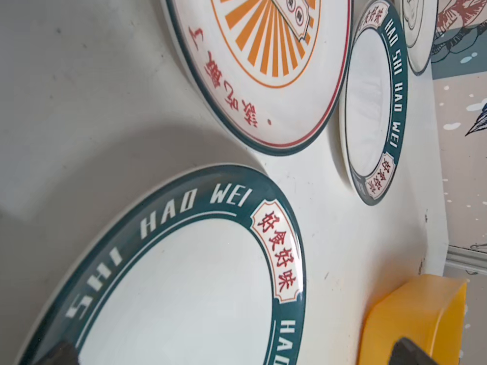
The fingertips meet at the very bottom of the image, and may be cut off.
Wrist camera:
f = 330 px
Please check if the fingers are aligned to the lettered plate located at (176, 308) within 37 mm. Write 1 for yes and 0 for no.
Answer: 0
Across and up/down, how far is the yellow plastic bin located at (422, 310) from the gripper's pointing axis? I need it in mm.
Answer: Right by 208 mm, down by 207 mm.
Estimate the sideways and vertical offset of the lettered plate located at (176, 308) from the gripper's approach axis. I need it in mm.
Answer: Left by 26 mm, down by 40 mm.
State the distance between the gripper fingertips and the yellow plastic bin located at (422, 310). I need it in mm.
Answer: About 352 mm.
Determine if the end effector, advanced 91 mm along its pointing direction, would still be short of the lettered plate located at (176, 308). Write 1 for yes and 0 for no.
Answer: 0
